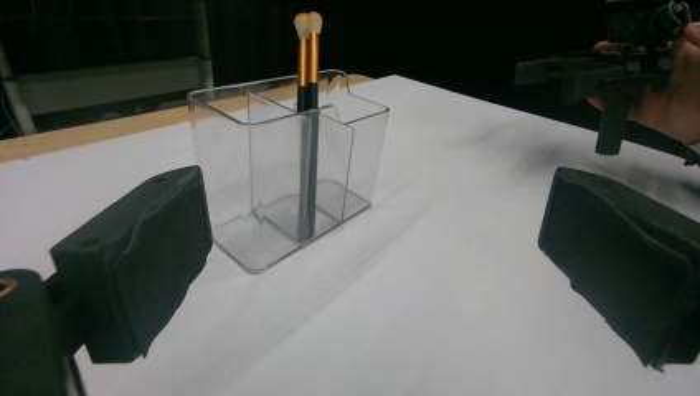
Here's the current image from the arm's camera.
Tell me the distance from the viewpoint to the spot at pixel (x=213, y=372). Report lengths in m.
0.171 m
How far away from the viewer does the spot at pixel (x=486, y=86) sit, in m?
1.026 m
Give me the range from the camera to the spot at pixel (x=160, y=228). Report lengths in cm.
7.1 cm
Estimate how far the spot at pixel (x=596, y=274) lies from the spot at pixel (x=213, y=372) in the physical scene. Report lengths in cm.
16.6 cm
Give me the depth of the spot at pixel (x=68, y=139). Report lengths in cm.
39.0 cm
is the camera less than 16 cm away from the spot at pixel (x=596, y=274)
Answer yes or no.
yes
